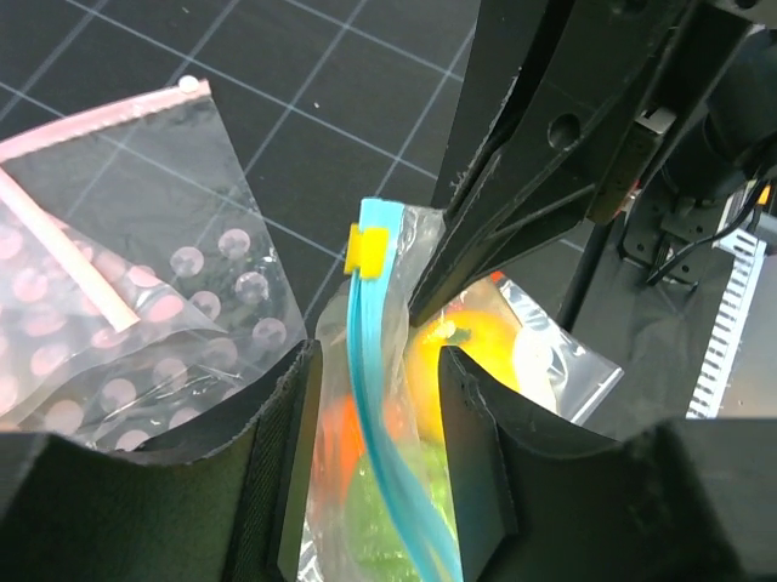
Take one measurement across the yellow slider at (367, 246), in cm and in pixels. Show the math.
Actual size ~ 1.5 cm
Edges: (363, 278), (370, 228)
Size in the image = sqrt((370 - 363)**2 + (278 - 228)**2) = 50 px
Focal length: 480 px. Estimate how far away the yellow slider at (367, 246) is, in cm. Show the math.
Distance = focal length * actual size / size in the image = 480 * 1.5 / 50 = 14.4 cm
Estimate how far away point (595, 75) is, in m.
0.116
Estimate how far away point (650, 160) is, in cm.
14.9
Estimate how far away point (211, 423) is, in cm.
8.2
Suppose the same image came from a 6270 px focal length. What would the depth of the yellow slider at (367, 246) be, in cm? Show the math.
Distance = focal length * actual size / size in the image = 6270 * 1.5 / 50 = 188.1 cm
